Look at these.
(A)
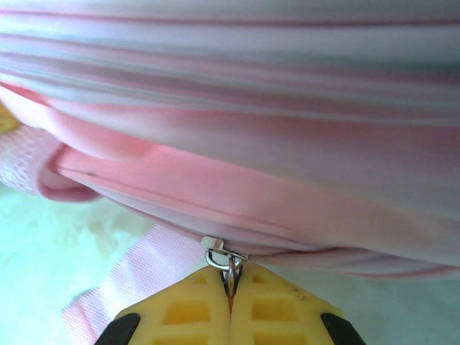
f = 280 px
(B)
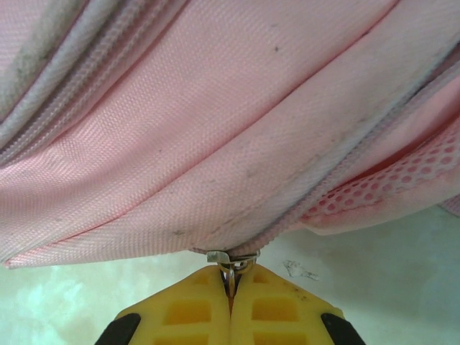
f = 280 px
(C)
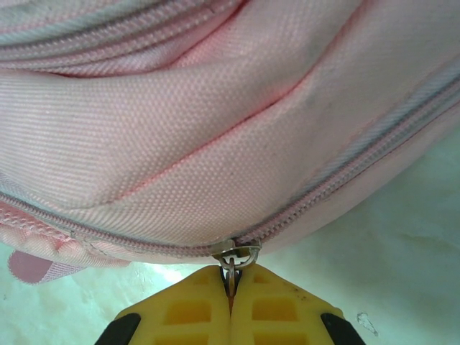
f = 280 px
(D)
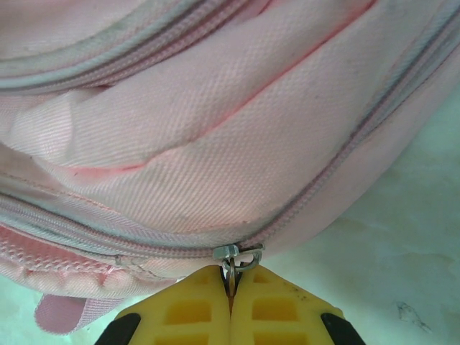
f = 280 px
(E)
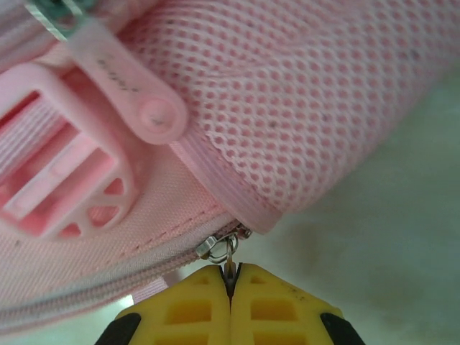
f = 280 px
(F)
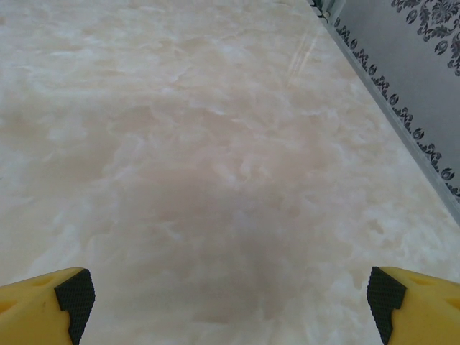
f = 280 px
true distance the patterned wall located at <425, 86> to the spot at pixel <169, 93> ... 294 millimeters
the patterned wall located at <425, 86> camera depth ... 328 millimeters
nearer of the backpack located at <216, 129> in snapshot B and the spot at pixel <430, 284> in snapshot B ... the backpack located at <216, 129> in snapshot B
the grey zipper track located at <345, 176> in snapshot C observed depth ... 105 millimeters
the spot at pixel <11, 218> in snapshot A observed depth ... 168 millimeters
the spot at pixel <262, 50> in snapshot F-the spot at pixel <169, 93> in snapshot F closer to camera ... the spot at pixel <169, 93> in snapshot F
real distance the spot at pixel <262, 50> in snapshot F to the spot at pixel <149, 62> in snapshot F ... 128 millimeters
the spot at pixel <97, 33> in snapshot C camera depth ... 66 millimeters
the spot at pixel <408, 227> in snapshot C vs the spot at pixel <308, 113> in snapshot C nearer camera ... the spot at pixel <308, 113> in snapshot C
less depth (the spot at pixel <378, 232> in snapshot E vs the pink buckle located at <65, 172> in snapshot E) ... the pink buckle located at <65, 172> in snapshot E
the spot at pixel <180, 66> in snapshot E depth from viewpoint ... 76 millimeters
